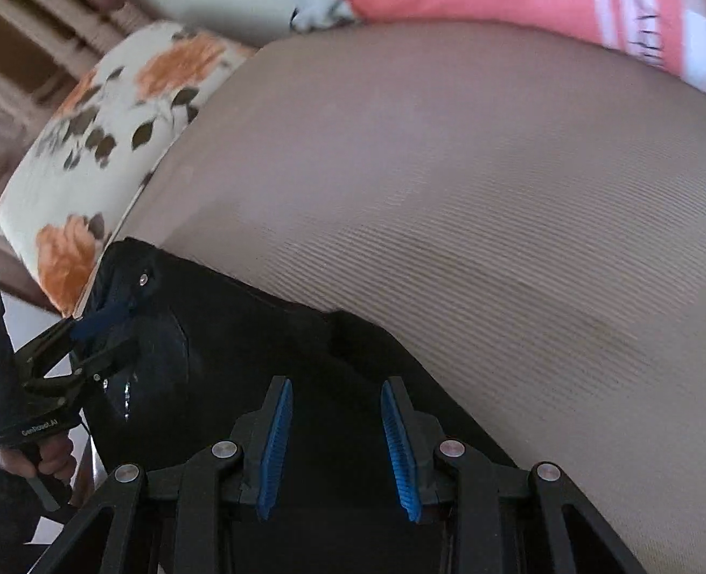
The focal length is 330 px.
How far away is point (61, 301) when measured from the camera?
0.409 metres

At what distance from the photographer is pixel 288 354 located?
0.169 metres

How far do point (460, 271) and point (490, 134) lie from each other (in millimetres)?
102

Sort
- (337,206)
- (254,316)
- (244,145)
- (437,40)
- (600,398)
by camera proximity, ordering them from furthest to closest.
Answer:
(244,145), (437,40), (337,206), (254,316), (600,398)

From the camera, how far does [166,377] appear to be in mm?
201

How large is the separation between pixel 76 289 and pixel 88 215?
0.128 meters

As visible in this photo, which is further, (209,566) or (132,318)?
(132,318)

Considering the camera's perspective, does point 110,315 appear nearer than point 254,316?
No

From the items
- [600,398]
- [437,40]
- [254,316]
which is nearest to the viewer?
[600,398]

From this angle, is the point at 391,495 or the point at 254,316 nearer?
the point at 391,495

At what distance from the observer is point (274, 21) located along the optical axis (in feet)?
1.654

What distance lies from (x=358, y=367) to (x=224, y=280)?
0.368 feet

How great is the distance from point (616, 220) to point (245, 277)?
0.799ft

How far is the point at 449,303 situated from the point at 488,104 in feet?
0.501

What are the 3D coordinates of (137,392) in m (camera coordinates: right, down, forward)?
(-0.169, 0.081, 0.212)

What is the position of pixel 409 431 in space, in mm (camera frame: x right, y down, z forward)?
(16, 40, 85)

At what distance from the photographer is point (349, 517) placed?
123 millimetres

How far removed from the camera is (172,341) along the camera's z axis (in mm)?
206

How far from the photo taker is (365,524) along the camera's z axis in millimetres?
119

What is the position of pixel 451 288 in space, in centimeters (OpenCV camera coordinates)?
(5.0, 0.1, 16.5)

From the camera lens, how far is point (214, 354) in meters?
0.187

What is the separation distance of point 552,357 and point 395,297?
0.285 ft

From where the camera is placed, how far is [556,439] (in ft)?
0.373
